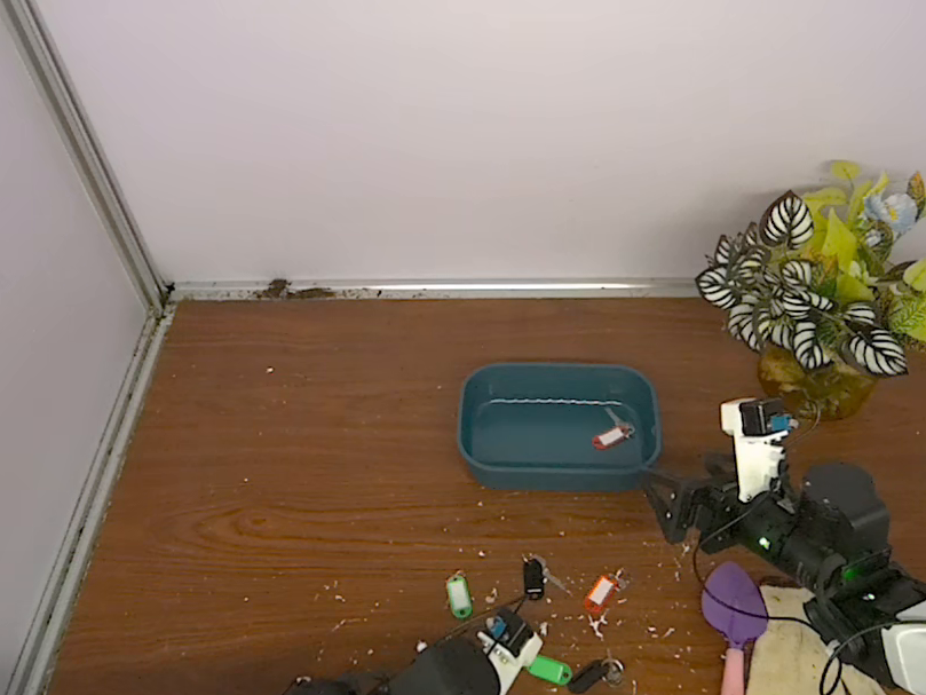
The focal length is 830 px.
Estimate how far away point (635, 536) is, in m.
0.986
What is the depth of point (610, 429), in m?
1.078
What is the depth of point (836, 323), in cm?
91.3
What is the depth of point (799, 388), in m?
1.089
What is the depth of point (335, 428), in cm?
109.8
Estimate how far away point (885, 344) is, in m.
0.860
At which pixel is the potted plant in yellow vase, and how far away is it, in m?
(817, 286), 0.910 m
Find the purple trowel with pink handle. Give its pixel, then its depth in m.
(736, 601), 0.908 m
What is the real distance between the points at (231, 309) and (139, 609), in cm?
49.5
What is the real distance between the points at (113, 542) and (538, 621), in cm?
52.5
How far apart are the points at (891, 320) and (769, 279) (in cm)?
13.9
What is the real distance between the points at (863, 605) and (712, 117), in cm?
62.6
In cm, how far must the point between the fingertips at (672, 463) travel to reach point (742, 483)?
10.3
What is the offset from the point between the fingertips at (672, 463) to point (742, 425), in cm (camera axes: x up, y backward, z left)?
4.6, 9.2, -4.5
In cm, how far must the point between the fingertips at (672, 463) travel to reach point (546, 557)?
20.7
